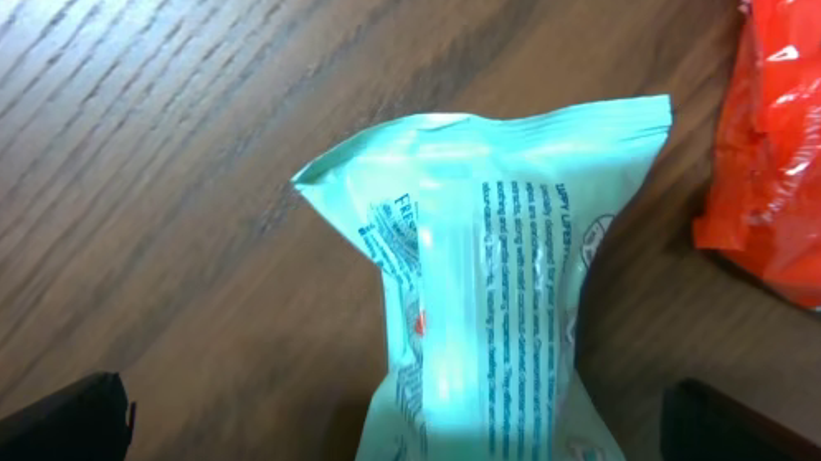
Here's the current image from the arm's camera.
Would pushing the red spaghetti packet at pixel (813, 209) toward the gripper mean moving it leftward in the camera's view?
yes

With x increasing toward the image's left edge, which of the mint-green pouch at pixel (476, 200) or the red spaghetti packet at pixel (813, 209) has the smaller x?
the red spaghetti packet

